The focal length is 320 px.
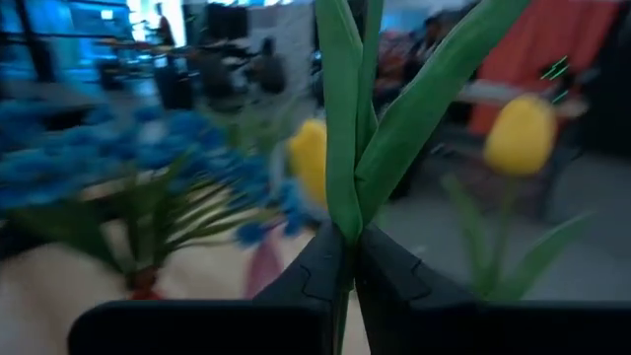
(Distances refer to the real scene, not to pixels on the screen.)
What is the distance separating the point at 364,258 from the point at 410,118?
0.04 m

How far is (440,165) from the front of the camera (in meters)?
3.09

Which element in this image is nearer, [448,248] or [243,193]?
[243,193]

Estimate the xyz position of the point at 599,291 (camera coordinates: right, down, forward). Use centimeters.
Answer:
(148.7, 59.5, 168.0)

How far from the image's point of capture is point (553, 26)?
8.672 feet

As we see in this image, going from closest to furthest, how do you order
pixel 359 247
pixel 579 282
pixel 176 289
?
pixel 359 247
pixel 176 289
pixel 579 282

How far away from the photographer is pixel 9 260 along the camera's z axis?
502 millimetres

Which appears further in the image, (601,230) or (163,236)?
(601,230)

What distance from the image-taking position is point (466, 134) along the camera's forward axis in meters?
2.53

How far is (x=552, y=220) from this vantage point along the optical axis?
2331 mm

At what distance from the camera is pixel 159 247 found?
1.047 feet

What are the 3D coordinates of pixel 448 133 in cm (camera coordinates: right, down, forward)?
(105.2, -36.7, 259.9)

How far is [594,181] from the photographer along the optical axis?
3020 mm

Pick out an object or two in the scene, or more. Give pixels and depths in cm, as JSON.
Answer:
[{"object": "green stem", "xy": [339, 117], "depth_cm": 10.0}]

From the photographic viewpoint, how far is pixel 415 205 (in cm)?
240.4

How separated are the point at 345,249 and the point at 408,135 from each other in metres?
0.04

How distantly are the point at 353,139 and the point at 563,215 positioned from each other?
296.3 centimetres

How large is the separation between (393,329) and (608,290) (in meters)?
2.30
